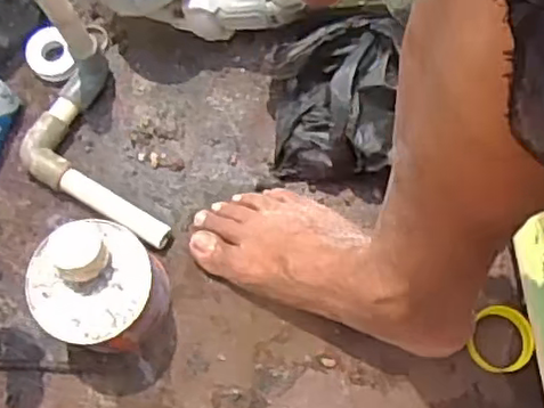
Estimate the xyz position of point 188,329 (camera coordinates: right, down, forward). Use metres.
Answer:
(-0.075, 0.114, 0.655)

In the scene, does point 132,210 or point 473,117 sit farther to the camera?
point 132,210

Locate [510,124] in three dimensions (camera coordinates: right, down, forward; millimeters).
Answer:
(113, -38, 340)

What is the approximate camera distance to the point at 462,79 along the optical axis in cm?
35.2

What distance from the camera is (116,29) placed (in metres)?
0.732

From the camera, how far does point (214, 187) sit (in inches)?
27.13

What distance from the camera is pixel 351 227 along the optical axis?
641mm

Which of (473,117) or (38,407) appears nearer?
(473,117)

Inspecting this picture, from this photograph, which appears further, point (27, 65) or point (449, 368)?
point (27, 65)

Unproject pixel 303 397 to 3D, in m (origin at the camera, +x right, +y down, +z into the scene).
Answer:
(0.028, 0.171, 0.638)

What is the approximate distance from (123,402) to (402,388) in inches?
9.69

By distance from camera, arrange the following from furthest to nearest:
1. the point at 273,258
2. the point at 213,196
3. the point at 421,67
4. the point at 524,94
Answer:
the point at 213,196
the point at 273,258
the point at 421,67
the point at 524,94

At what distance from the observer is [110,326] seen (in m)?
0.569

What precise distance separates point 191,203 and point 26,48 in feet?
0.745

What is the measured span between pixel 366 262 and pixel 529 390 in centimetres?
20.5

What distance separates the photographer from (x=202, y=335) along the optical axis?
654mm

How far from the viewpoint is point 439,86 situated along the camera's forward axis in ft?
1.226

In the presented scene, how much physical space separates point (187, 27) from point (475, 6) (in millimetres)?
427

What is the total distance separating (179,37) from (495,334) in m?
0.415

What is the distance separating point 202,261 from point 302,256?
99mm

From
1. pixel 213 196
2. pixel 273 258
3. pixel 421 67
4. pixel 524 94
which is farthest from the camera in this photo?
pixel 213 196

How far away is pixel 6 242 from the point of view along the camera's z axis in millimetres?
679

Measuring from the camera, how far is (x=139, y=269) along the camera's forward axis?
23.11 inches
